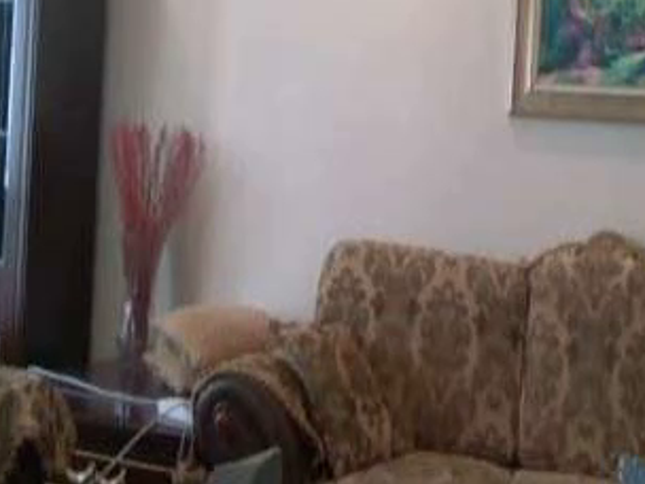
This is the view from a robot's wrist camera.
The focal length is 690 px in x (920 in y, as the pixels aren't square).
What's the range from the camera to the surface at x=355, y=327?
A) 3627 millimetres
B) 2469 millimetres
B

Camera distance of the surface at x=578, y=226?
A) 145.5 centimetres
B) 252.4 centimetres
B

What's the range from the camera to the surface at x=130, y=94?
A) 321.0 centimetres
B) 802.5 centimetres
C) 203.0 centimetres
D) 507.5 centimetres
A

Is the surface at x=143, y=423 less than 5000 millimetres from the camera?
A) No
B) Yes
B

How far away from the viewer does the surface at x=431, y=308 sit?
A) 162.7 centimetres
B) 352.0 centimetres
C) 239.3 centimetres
C

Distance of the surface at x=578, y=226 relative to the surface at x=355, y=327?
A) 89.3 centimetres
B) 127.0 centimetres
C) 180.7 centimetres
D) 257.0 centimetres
A

